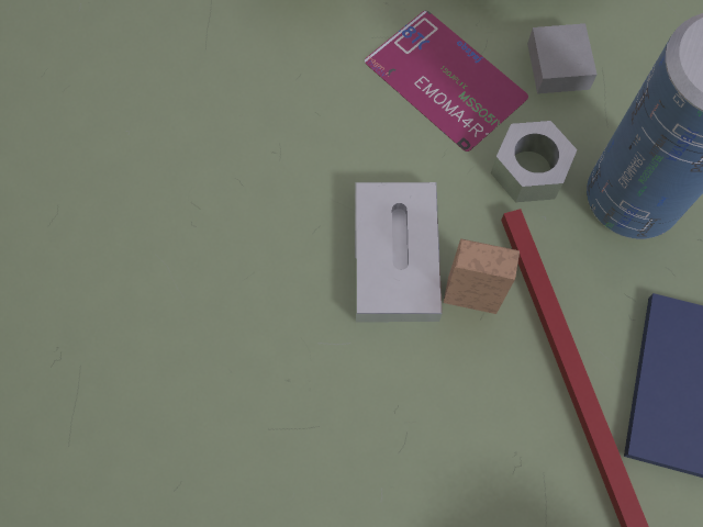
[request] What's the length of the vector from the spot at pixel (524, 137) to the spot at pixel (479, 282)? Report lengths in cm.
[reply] 10.2
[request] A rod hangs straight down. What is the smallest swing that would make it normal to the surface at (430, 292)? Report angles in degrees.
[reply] 0
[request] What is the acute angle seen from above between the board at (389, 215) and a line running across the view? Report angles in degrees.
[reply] 90
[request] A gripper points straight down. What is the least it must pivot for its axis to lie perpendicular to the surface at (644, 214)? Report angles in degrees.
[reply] 90
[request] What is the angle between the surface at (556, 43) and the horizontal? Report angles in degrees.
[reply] 0
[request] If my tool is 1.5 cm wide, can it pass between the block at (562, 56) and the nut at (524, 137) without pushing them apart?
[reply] Yes.
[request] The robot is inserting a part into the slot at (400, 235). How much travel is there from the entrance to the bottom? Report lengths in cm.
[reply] 0.7
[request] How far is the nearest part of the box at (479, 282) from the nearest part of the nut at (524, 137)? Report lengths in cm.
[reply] 5.2
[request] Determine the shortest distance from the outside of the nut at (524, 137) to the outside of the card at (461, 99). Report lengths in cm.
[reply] 1.0
